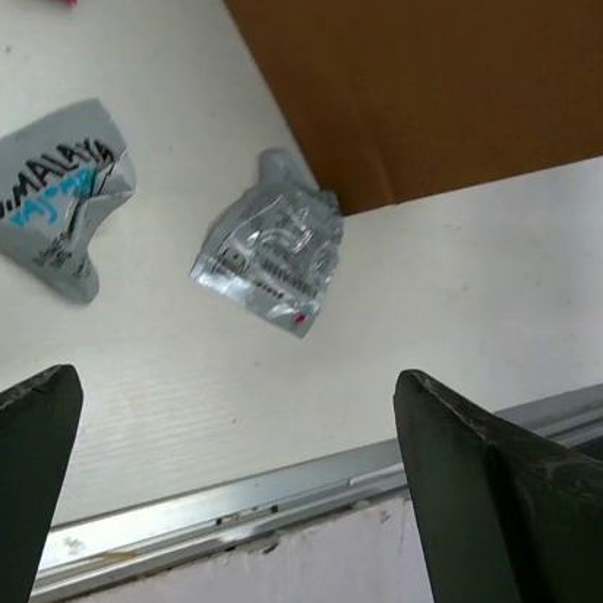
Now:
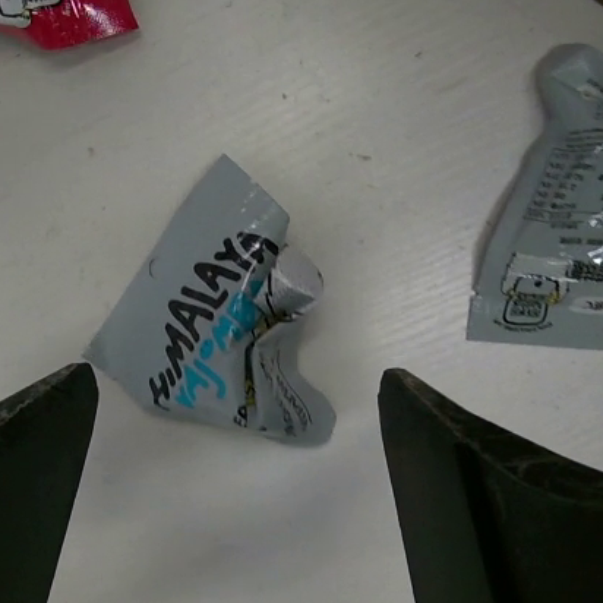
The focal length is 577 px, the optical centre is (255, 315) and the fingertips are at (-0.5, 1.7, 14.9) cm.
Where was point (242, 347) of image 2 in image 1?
[76, 200]
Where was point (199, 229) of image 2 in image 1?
[67, 127]
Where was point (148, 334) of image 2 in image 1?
out of view
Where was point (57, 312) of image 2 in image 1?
out of view
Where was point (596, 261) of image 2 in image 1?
[264, 257]
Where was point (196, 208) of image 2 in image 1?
[68, 117]
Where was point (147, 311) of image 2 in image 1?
[3, 162]
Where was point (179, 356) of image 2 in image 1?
[23, 193]
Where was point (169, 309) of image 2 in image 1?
[25, 164]
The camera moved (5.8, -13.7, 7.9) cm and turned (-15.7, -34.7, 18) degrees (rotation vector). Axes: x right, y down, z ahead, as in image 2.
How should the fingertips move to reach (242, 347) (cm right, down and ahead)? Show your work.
Same point in image 1: (76, 200)
Lens distortion: small
With the camera's turn undone = (76, 200) rotated by (15.7, 34.7, -18) degrees = (376, 33)
Parallax in y = 33 − 347 = -314 px
Pixels from centre = 33 − 315 = -282 px
Depth = (focal length × move down − pixels from centre × move ahead) ÷ parallax = (577 × (-13.7) − (-282) × 7.9) ÷ (-314) = (-7904.9 − (-2227.8)) ÷ (-314) = -5677.1 ÷ (-314) = 18.1 cm
Right of the camera = (x − centre x) × depth ÷ focal length = (242 − 255) × 18.1 ÷ 577 = -0.4 cm
Down from the camera = (y − centre y) × depth ÷ focal length = (347 − 315) × 18.1 ÷ 577 = 1.0 cm
From the fingertips = (right, down, depth) − fingertips = (-0.4, 1.0, 18.1) − (-0.5, 1.7, 14.9) = (0.1, -0.7, 3.2) cm
Would closing now pinch that exact spot? no
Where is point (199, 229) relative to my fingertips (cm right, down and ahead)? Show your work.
Same point in image 1: (67, 127)
Lens distortion: small
With the camera's turn undone = (67, 127) rotated by (15.7, 34.7, -18) degrees = (341, -40)
Parallax in y = -40 − 229 = -269 px
Pixels from centre = -40 − 315 = -355 px
Depth = (focal length × move down − pixels from centre × move ahead) ÷ parallax = (577 × (-13.7) − (-355) × 7.9) ÷ (-269) = (-7904.9 − (-2804.5)) ÷ (-269) = -5100.4 ÷ (-269) = 19.0 cm
Right of the camera = (x − centre x) × depth ÷ focal length = (199 − 255) × 19.0 ÷ 577 = -1.8 cm
Down from the camera = (y − centre y) × depth ÷ focal length = (229 − 315) × 19.0 ÷ 577 = -2.8 cm
From the fingertips = (right, down, depth) − fingertips = (-1.8, -2.8, 19.0) − (-0.5, 1.7, 14.9) = (-1.3, -4.5, 4.1) cm
Would closing now pinch that exact spot? no
